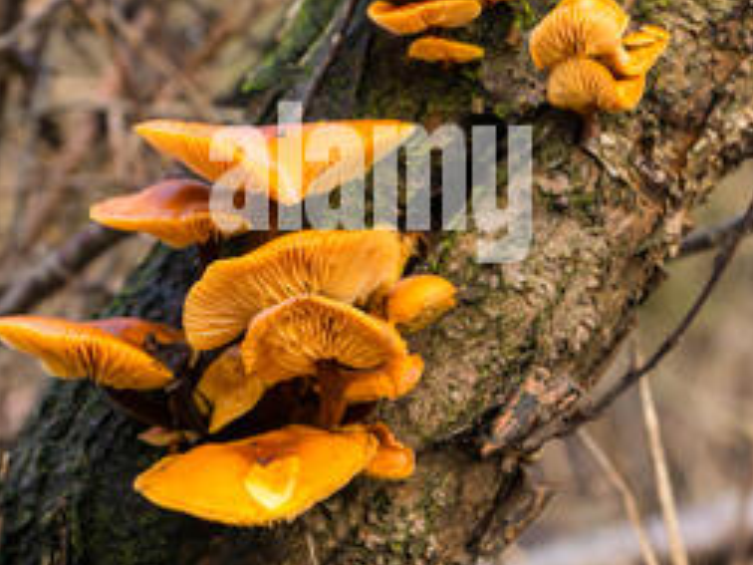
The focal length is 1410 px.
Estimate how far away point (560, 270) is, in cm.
29.7
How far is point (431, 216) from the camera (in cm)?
30.1
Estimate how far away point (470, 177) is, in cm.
30.2
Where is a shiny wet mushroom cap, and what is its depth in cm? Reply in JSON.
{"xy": [261, 473], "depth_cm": 26.2}
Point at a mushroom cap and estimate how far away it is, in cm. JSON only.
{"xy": [279, 153], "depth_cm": 26.4}
